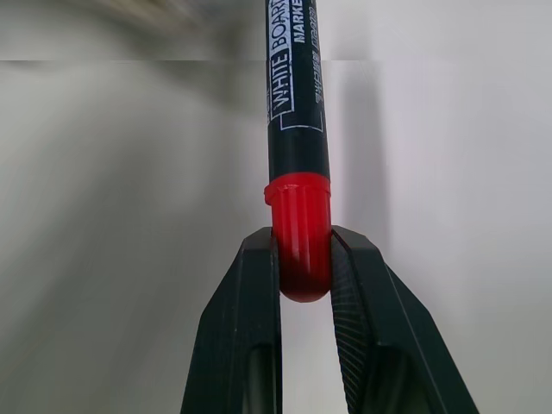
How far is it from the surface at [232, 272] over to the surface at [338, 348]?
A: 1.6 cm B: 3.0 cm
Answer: B
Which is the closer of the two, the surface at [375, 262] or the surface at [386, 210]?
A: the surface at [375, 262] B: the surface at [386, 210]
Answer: A
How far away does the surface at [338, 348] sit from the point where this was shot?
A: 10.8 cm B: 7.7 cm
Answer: B
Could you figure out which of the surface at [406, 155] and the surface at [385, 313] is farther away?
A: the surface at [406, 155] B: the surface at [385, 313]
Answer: A
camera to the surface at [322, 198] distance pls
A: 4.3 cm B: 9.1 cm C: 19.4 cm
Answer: B
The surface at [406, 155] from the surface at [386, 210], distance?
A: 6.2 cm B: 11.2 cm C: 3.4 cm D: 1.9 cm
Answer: C
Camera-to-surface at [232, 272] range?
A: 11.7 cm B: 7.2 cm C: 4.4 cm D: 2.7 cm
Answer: B
